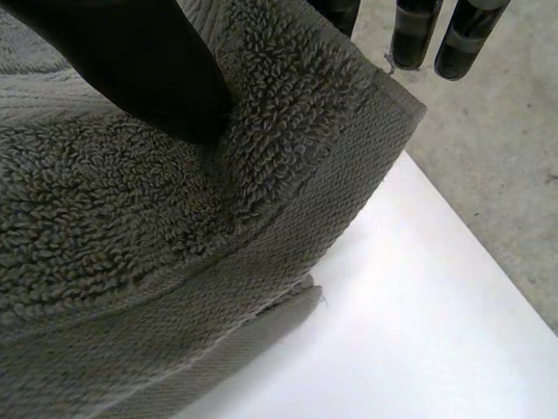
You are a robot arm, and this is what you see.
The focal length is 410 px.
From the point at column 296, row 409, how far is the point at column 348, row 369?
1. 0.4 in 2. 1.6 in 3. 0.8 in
2.

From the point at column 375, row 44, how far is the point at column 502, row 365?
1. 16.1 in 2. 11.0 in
1.

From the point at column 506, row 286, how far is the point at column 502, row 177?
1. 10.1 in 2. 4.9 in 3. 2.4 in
2.

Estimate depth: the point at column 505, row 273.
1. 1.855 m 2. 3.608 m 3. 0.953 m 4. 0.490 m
4.

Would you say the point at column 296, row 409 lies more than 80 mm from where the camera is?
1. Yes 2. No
1.

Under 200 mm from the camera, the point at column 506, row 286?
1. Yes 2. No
2.

